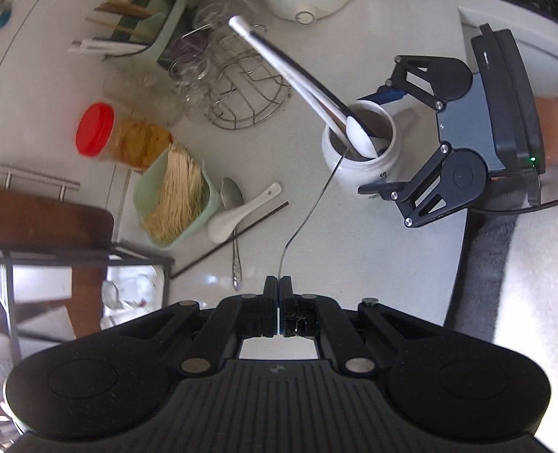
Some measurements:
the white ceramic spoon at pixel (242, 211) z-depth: 40.8 cm
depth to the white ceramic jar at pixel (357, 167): 25.4 cm
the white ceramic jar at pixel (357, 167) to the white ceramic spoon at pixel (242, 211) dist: 20.3 cm
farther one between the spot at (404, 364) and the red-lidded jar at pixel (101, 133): the red-lidded jar at pixel (101, 133)
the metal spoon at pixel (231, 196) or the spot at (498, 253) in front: the spot at (498, 253)
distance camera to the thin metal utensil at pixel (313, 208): 38.4 cm
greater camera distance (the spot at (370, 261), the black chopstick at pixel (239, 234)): the black chopstick at pixel (239, 234)
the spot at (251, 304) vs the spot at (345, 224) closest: the spot at (251, 304)
